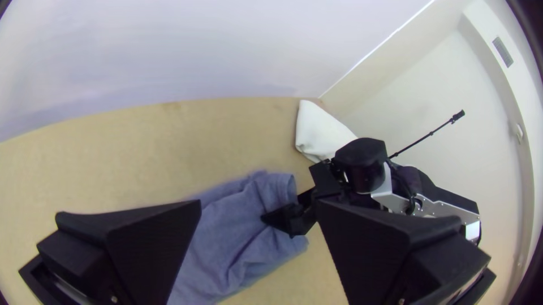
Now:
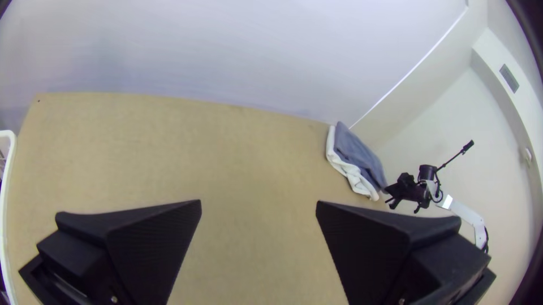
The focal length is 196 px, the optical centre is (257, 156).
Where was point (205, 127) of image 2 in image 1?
[126, 150]
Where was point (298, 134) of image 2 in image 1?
[257, 123]
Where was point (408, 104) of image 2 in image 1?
[388, 66]
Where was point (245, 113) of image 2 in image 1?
[181, 111]
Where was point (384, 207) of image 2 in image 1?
hidden
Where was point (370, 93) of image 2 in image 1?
[347, 57]
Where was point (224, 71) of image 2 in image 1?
[150, 57]
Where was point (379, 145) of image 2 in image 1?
[356, 107]
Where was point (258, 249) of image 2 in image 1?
[217, 299]
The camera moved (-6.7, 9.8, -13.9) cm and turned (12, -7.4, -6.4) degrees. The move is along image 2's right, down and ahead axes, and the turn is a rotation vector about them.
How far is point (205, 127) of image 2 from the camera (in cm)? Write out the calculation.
Same point in image 1: (126, 150)
Lens distortion: too large to triangulate
Estimated depth ≈ 45.1 cm
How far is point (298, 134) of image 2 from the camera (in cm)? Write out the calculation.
Same point in image 1: (257, 123)
Lens distortion: small
Corrected for the turn = (257, 123) rotated by (-12, 7.4, 6.4) degrees = (284, 166)
Disparity in y = 166 - 134 = 32 px
Pixels from centre = 166 - 156 = 10 px
Depth = (focal length × move down - pixels from centre × move ahead) / disparity = (196 × 9.8 - 10 × (-13.9)) / 32 = (1920.8 - (-139)) / 32 = 2059.8 / 32 = 64.4 cm
